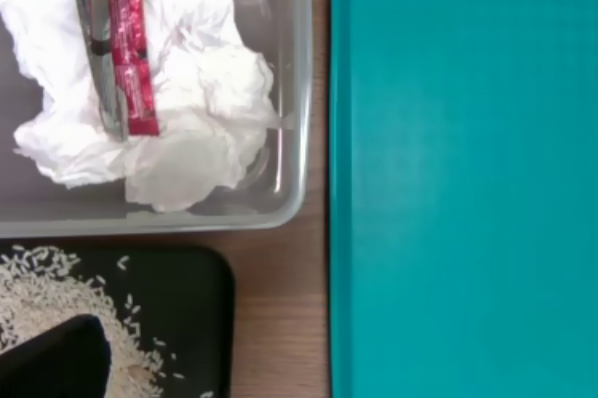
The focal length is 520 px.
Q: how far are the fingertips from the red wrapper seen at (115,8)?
24.6 centimeters

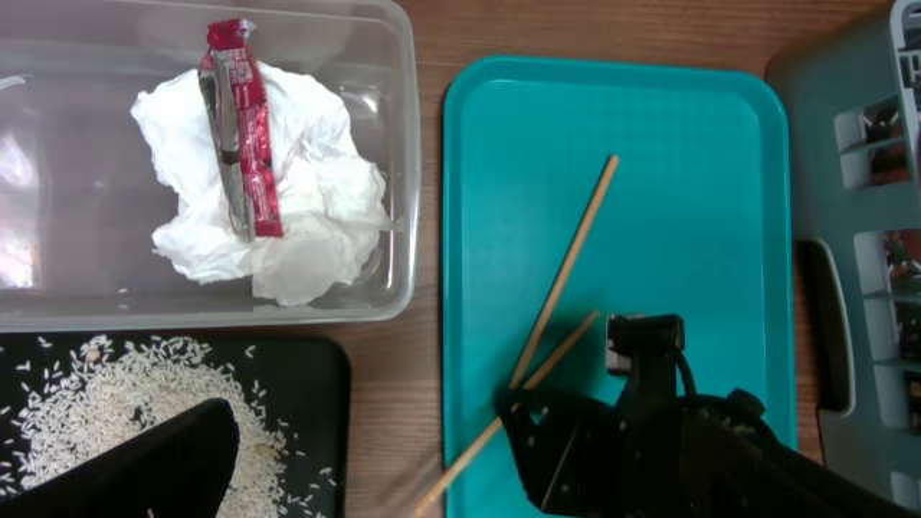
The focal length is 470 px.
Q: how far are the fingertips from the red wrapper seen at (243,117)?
24.5 centimeters

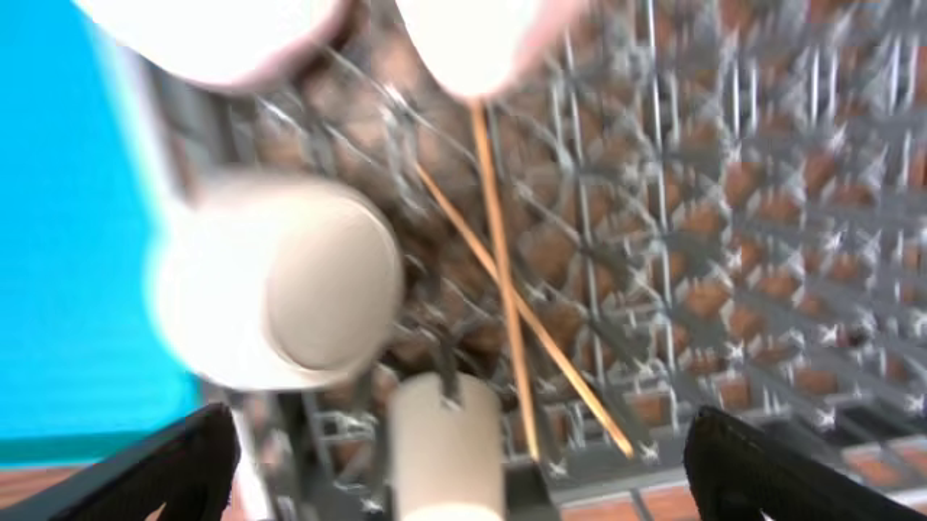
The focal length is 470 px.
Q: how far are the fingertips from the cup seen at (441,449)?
17.5 centimeters

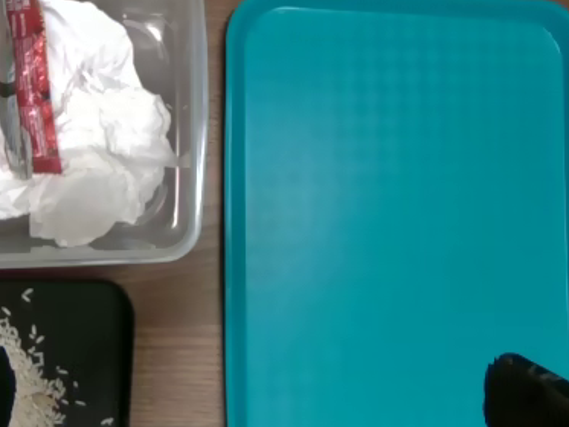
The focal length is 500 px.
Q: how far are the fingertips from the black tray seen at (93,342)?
28.5 centimeters

